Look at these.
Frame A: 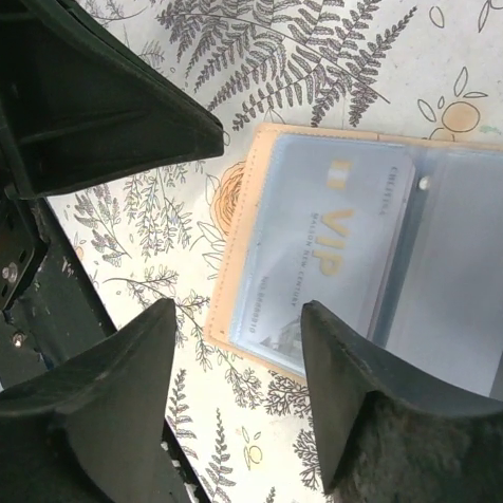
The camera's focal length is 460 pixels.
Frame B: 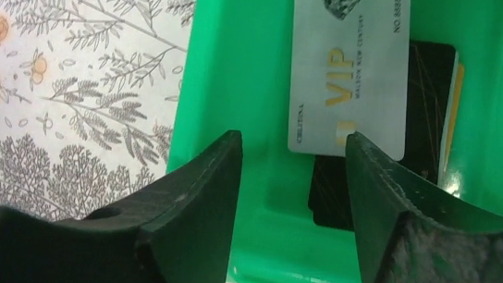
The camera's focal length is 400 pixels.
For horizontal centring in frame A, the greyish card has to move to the left.
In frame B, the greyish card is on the right.
